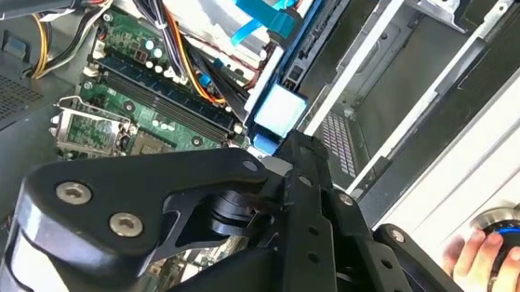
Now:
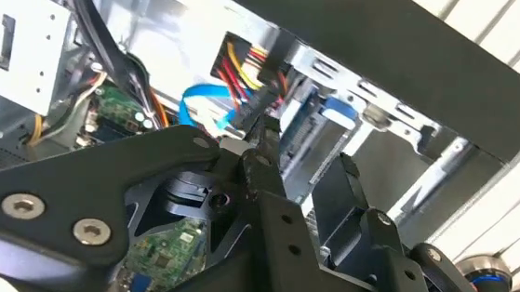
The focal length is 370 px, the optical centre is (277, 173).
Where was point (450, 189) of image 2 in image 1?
[493, 58]
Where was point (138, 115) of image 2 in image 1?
[147, 44]
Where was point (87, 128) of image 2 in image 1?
[95, 55]
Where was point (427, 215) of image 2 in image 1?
[467, 90]
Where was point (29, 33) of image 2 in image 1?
out of view
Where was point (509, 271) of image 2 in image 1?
out of view
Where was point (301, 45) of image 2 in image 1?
out of view
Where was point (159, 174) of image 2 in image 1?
on the gripper
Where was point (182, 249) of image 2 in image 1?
hidden
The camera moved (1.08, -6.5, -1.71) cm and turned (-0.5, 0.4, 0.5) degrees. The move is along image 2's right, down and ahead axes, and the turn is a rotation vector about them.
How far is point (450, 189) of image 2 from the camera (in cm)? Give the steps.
Match in image 1: (493, 58)
Lens distortion: small
With the camera's turn undone = (493, 58) rotated by (0.5, -0.4, -0.5) degrees = (489, 53)
Parallax in y = 53 − 189 = -136 px
Pixels from centre = 53 − 173 = -120 px
Depth = (focal length × move down − pixels from centre × move ahead) ÷ parallax = (370 × (-6.5) − (-120) × (-1.71)) ÷ (-136) = (-2405 − 205.2) ÷ (-136) = -2610.2 ÷ (-136) = 19.2 cm
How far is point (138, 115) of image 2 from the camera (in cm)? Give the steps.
Match in image 1: (147, 44)
Lens distortion: small
With the camera's turn undone = (147, 44) rotated by (0.5, -0.4, -0.5) degrees = (143, 41)
Parallax in y = 41 − 115 = -74 px
Pixels from centre = 41 − 173 = -132 px
Depth = (focal length × move down − pixels from centre × move ahead) ÷ parallax = (370 × (-6.5) − (-132) × (-1.71)) ÷ (-74) = (-2405 − 225.72) ÷ (-74) = -2630.72 ÷ (-74) = 35.6 cm
